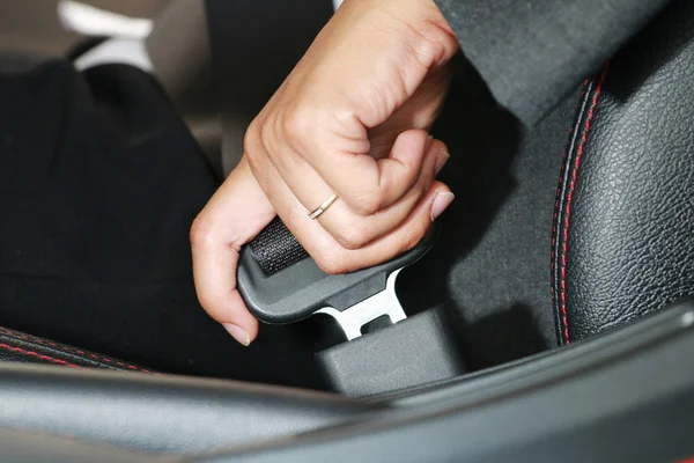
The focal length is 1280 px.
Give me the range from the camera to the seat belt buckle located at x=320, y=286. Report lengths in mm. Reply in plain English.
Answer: The depth at the seat belt buckle located at x=320, y=286 is 503 millimetres.
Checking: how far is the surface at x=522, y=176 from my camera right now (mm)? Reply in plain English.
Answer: The surface at x=522, y=176 appears at a camera distance of 539 millimetres.
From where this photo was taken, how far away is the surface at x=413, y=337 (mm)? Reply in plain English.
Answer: In camera coordinates, the surface at x=413, y=337 has a depth of 470 millimetres.
